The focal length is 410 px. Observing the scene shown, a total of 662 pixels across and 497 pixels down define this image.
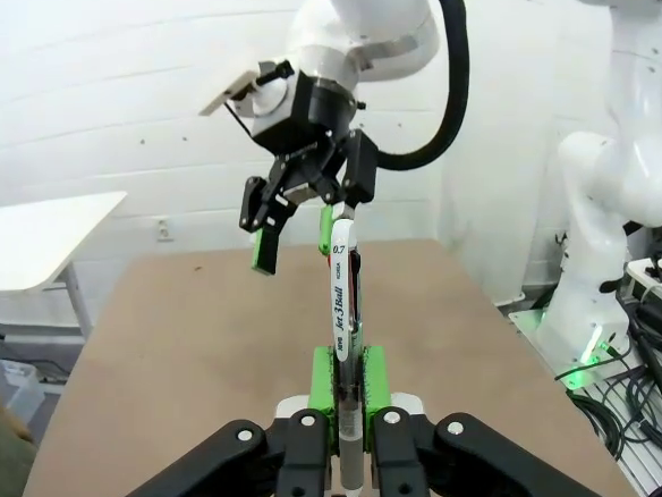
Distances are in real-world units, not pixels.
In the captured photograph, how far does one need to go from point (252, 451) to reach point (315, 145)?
0.293m

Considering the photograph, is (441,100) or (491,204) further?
(491,204)

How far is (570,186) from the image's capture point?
1.974 ft

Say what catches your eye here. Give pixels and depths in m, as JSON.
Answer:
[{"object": "pen", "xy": [344, 359], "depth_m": 0.136}]

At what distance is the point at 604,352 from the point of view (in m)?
0.606

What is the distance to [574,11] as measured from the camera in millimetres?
1412

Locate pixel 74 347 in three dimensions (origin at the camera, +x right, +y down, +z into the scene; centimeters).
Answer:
(-134.2, 50.7, 181.0)

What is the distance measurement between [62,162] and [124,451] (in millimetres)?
1627

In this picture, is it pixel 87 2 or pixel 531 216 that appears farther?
pixel 531 216

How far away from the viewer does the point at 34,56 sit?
1.284 m

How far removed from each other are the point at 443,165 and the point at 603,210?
109.2cm

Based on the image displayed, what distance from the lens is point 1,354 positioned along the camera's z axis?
167.8cm

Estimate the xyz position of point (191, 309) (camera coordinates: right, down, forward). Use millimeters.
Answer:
(-201, 86, 562)

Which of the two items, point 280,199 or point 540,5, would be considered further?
point 540,5

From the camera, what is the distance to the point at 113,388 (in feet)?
1.348

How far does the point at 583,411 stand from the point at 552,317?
186mm

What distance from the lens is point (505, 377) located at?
437 millimetres

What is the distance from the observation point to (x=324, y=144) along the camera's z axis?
0.351 meters
